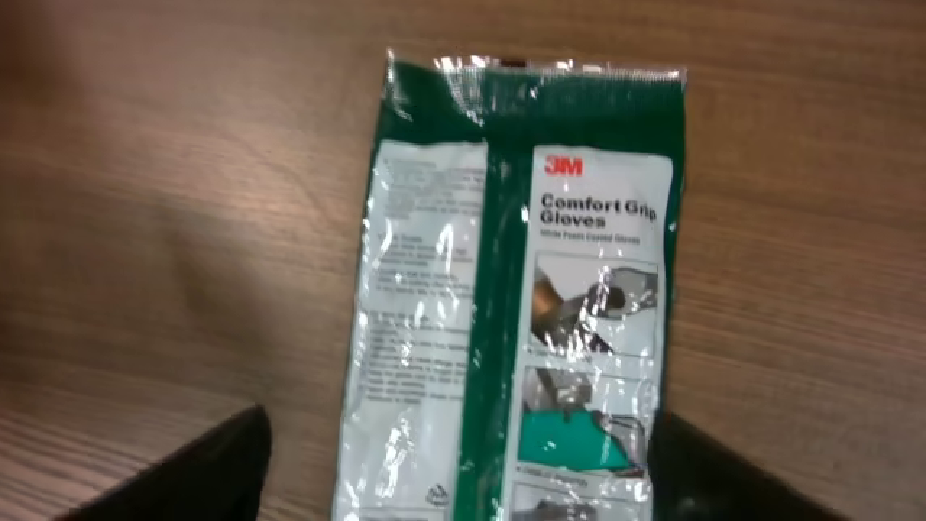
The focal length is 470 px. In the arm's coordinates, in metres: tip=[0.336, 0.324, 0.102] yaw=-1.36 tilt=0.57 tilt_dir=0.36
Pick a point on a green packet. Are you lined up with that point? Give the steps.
Green packet: at (507, 368)
Going straight down, the gripper lands at: (483, 374)
Offset right in the image ≈ 0.010 m
Offset up in the image ≈ 0.003 m
Image right, in the arm's axes = (cos(yaw), sin(yaw)) = (cos(-1.36), sin(-1.36)) = (0.209, -0.978)
Image up, in the arm's axes = (-sin(yaw), cos(yaw)) = (0.978, 0.209)
Move = offset right * image right + offset up * image up = 0.010 * (0.209, -0.978) + 0.003 * (0.978, 0.209) = (0.005, -0.009) m
Goal = tip + move = (0.336, 0.324) + (0.005, -0.009) = (0.341, 0.315) m
Distance to move = sqrt(0.005^2 + (-0.009)^2) = 0.010 m
Lined up (within 0.02 m)? 0.010 < 0.02, so yes
